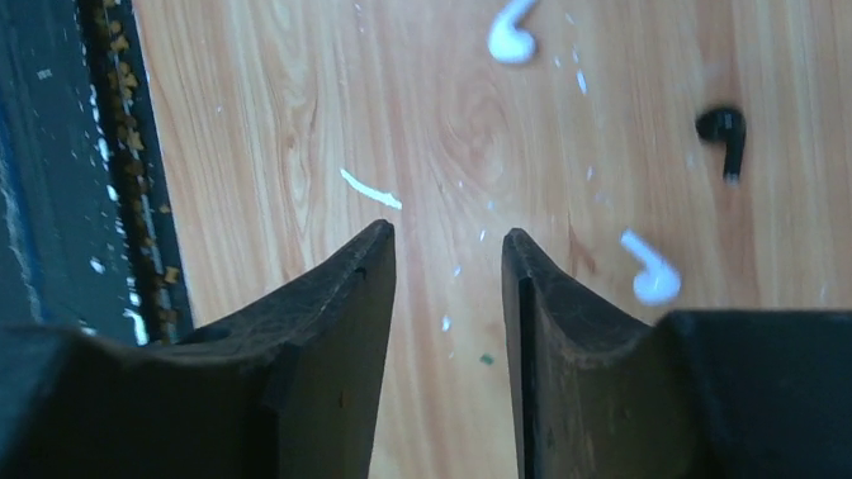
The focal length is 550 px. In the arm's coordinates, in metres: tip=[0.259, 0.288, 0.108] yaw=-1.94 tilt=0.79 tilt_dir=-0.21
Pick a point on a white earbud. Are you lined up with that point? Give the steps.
White earbud: pixel (512, 47)
Spot straight below the gripper: (493, 190)
Offset right in the picture ≈ 0.009 m
Offset up in the picture ≈ 0.062 m
Picture right, in the arm's axes = (cos(yaw), sin(yaw)) = (cos(-1.94), sin(-1.94)) = (-0.361, -0.933)
Picture up, in the arm's axes = (-sin(yaw), cos(yaw)) = (0.933, -0.361)
Move = offset right · picture right + offset up · picture up = 0.009 · (-0.361, -0.933) + 0.062 · (0.933, -0.361) = (0.055, -0.031) m
Target = tip + move = (0.259, 0.288) + (0.055, -0.031) = (0.314, 0.257) m
Length of the move = √(0.055² + (-0.031)²) = 0.063 m
Lined up (within 0.02 m)? 0.063 ≥ 0.02, so no
